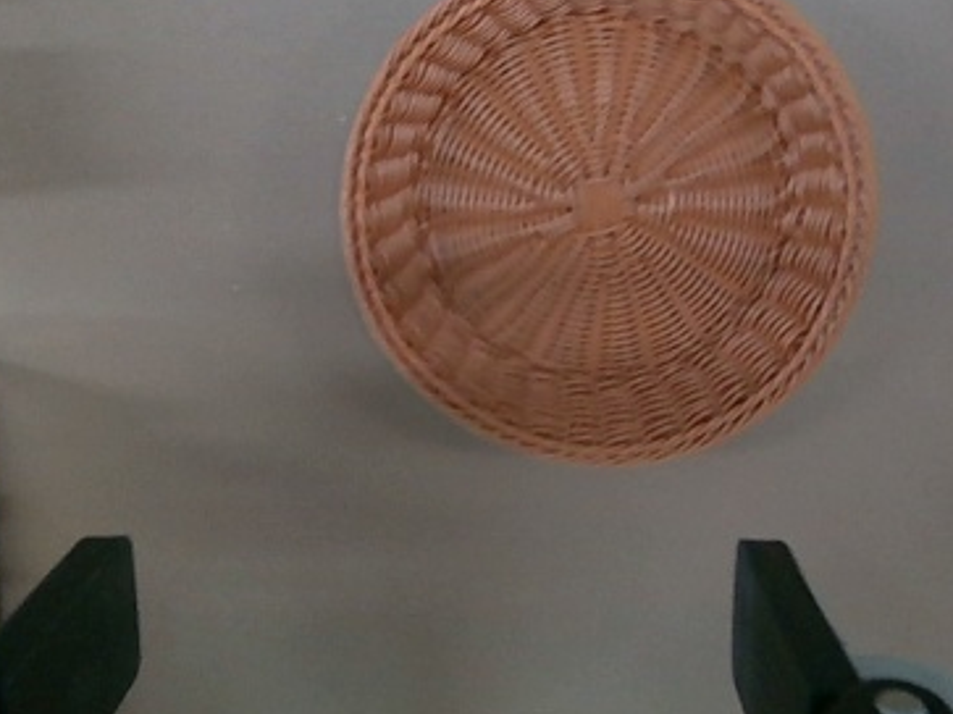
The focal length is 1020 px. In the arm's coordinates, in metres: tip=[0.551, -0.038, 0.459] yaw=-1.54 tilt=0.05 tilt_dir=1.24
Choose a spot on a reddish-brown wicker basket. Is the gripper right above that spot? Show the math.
Reddish-brown wicker basket: pixel (607, 187)
Going straight down, the gripper lands at: (527, 205)
Error right in the image: about 0.047 m
Error up in the image: about 0.011 m
Image right, in the arm's axes = (cos(yaw), sin(yaw)) = (cos(-1.54), sin(-1.54)) = (0.031, -1.000)
Image up, in the arm's axes = (-sin(yaw), cos(yaw)) = (1.000, 0.031)
Move = error right * image right + error up * image up = 0.047 * (0.031, -1.000) + 0.011 * (1.000, 0.031) = (0.012, -0.047) m
New position = tip + move = (0.551, -0.038) + (0.012, -0.047) = (0.563, -0.085) m
Length of the move = sqrt(0.012^2 + (-0.047)^2) = 0.049 m
Lined up (within 0.02 m)? 0.049 >= 0.02, so no
